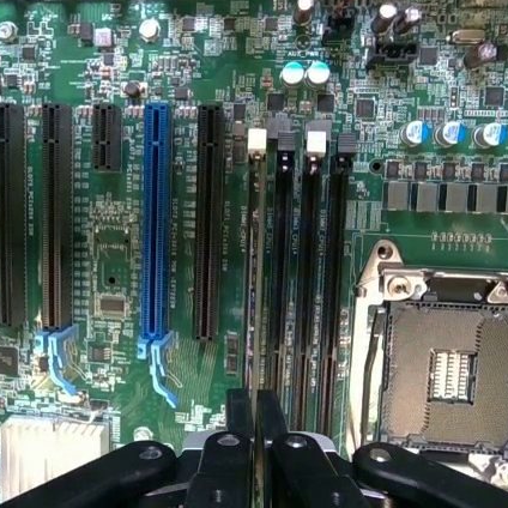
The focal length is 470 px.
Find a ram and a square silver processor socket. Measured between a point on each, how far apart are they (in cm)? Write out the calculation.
Ram: pixel (256, 268), depth ≈ 18.5 cm
Square silver processor socket: pixel (455, 364), depth ≈ 18.2 cm
Gap across the image ≈ 8.6 cm
Depth gap = 18.5 − 18.2 = 0.3 cm
Total distance = √(gap across the image² + depth gap²) = √(8.6² + 0.3²) = 8.6 cm
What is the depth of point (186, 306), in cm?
19.2
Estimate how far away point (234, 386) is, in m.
0.193
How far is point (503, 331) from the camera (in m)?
0.177
